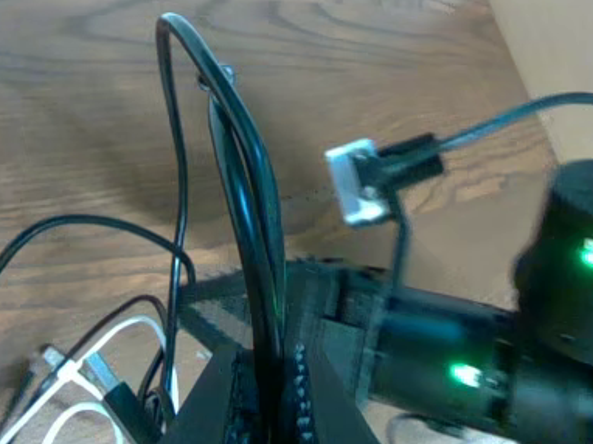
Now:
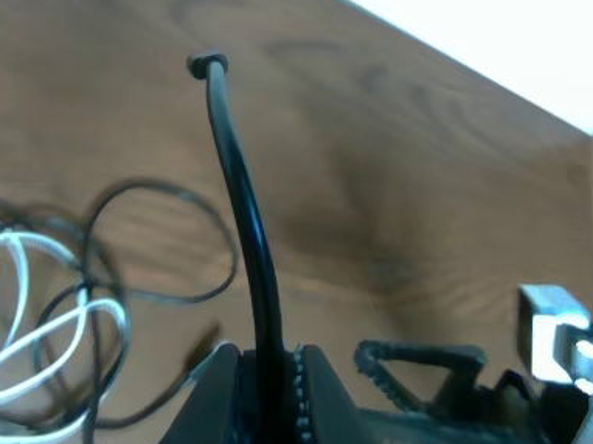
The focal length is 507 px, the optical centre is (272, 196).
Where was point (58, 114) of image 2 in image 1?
out of view
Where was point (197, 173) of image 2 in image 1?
[34, 188]
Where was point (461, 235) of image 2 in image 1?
[374, 135]
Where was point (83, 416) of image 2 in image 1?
out of view
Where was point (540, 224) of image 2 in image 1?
[459, 91]
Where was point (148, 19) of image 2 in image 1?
out of view
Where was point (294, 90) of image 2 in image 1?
[119, 59]
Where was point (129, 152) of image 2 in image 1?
out of view
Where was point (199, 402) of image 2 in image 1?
on the gripper
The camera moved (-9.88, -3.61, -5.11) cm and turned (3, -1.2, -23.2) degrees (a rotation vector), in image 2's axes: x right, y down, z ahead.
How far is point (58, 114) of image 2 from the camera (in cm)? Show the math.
In image 1: out of view, so can't triangulate
Depth by eye ≈ 38.9 cm
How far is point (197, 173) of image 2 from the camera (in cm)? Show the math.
In image 1: (34, 188)
Lens distortion: small
Without the rotation = (34, 188) rotated by (-3, 1.2, 23.2) degrees = (64, 124)
Shift in x = 64 − 197 = -133 px
Pixels from centre = 64 − 272 = -208 px
Depth = (focal length × move right − pixels from centre × move ahead) / shift = (507 × (-9.88) − (-208) × (-5.11)) / (-133) = (-5009.16 − 1062.88) / (-133) = -6072.04 / (-133) = 45.7 cm
